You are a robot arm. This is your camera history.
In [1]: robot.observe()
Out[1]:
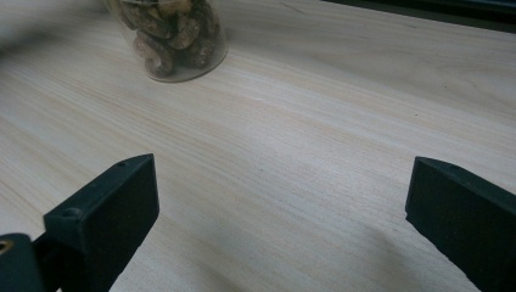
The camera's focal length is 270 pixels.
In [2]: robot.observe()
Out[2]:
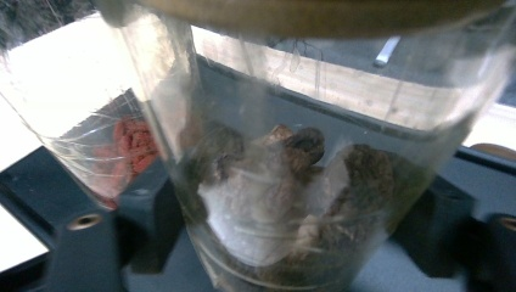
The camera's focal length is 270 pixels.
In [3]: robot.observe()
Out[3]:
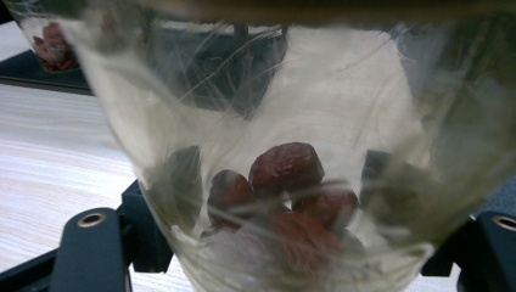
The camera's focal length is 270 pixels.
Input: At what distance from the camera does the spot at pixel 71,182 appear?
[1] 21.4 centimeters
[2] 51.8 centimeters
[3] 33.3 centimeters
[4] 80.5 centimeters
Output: 1
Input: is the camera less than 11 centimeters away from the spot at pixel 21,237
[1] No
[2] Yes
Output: 1
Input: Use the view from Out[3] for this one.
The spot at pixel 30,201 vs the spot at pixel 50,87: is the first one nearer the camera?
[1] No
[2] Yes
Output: 2
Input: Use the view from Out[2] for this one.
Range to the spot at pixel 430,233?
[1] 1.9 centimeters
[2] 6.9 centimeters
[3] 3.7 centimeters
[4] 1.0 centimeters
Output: 2
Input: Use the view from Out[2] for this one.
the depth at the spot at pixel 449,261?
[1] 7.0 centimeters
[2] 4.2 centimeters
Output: 1
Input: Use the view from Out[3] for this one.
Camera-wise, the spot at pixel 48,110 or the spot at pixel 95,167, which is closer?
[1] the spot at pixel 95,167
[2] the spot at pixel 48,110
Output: 1
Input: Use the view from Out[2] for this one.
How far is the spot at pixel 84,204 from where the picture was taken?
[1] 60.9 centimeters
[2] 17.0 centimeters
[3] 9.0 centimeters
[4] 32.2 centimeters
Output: 2
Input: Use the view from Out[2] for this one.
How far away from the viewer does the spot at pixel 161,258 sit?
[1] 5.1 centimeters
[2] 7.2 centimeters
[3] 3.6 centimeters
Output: 2
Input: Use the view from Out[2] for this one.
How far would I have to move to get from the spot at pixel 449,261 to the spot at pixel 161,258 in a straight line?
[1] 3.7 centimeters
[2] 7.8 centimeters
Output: 2
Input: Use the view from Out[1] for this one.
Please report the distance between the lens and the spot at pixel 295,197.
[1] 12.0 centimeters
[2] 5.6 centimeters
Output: 1
